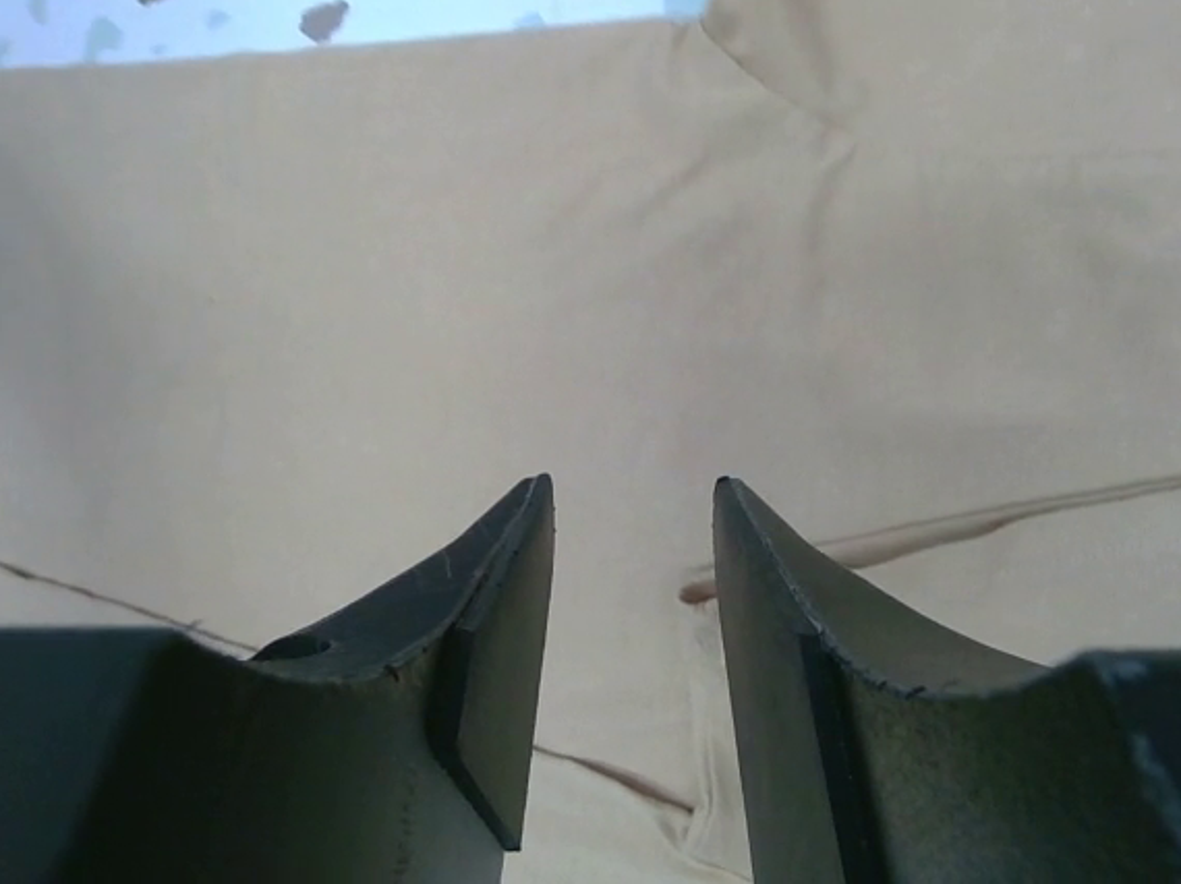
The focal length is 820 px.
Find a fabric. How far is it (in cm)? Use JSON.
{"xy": [900, 241], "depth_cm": 22.5}
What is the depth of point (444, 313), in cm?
27.9
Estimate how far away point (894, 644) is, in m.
0.075
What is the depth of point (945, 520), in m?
0.230
